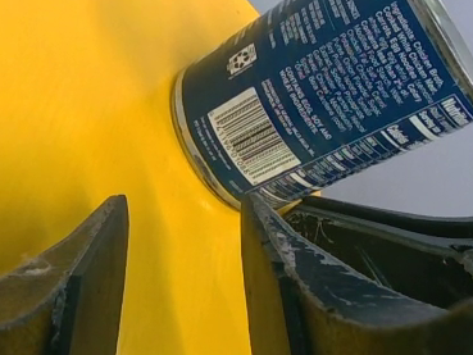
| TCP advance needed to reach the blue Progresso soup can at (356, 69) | 5 cm |
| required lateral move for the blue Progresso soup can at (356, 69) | right |
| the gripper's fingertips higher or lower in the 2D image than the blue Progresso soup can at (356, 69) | lower |
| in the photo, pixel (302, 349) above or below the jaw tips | below |
